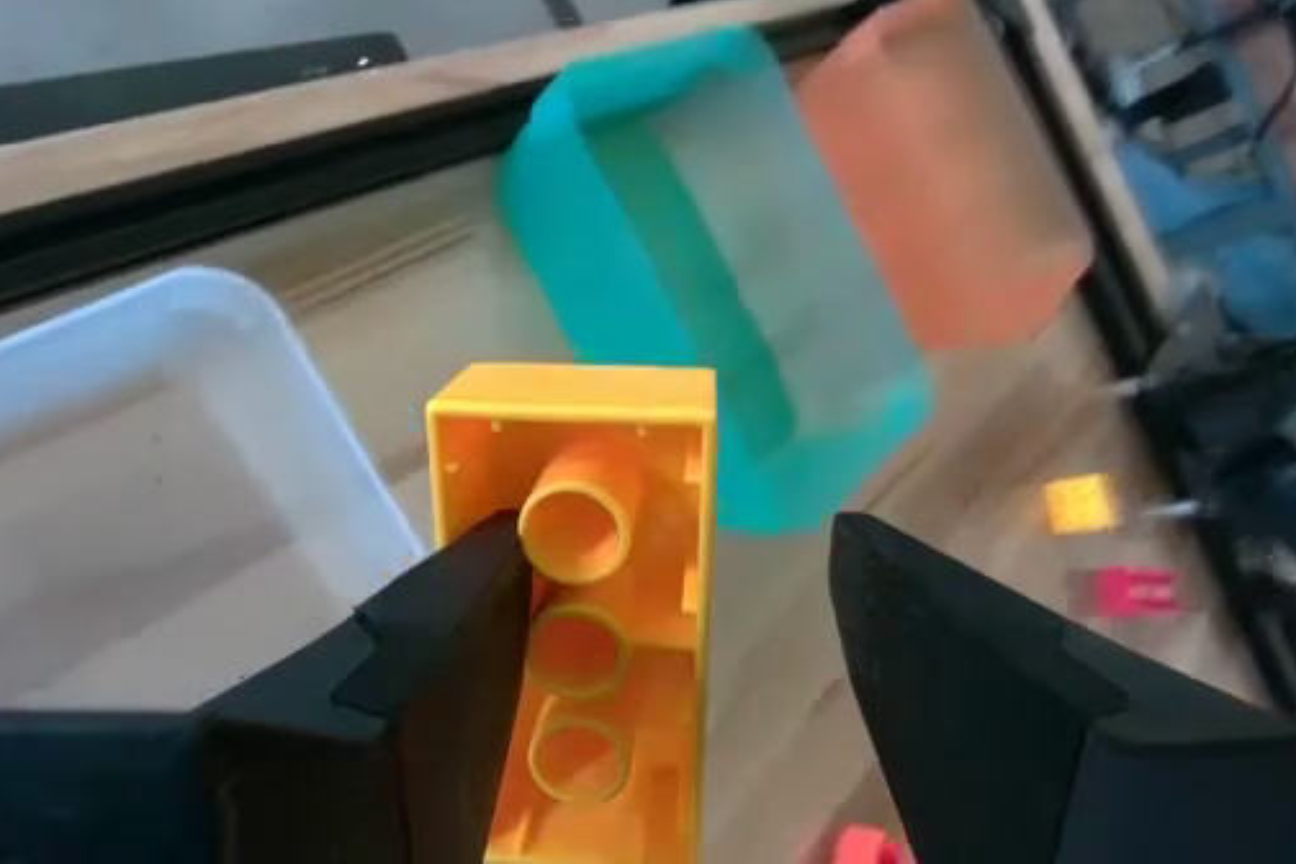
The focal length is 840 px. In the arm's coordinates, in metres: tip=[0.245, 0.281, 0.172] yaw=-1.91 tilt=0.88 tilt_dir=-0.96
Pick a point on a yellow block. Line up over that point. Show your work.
Yellow block: pixel (574, 579)
Spot straight below the gripper: (305, 632)
Offset right in the picture ≈ -0.020 m (as if seen from straight overhead; perspective puts the point's pixel right of the landing spot)
Offset up in the picture ≈ -0.005 m (as if seen from straight overhead; perspective puts the point's pixel above the landing spot)
Picture right, in the arm's axes = (cos(yaw), sin(yaw)) = (cos(-1.91), sin(-1.91)) = (-0.333, -0.943)
Picture up, in the arm's axes = (-sin(yaw), cos(yaw)) = (0.943, -0.333)
Move = offset right · picture right + offset up · picture up = -0.020 · (-0.333, -0.943) + (-0.005) · (0.943, -0.333) = (0.002, 0.021) m
Target = tip + move = (0.245, 0.281) + (0.002, 0.021) = (0.247, 0.302) m
Length of the move = √(0.002² + 0.021²) = 0.021 m
Lined up before moving (within 0.02 m)? 0.021 ≥ 0.02, so no
